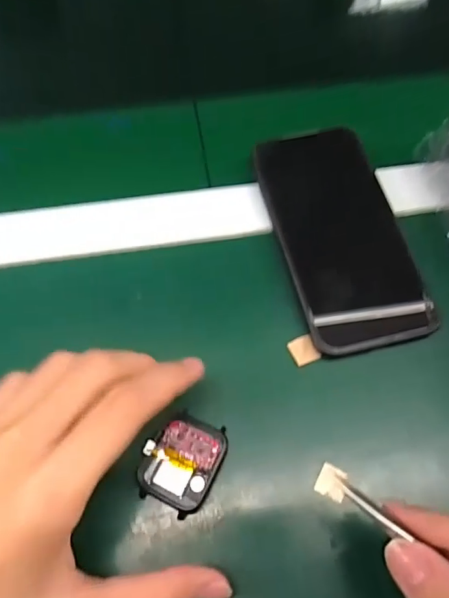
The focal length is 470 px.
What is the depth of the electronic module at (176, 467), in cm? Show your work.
Endpoints: (223, 426), (180, 520)
True span ≈ 5.4 cm
Span in the image = √((223 - 180)² + (520 - 426)²) = 103 px
Depth = focal length · true span / span in the image = 470 · 5.4 / 103 = 24.6 cm
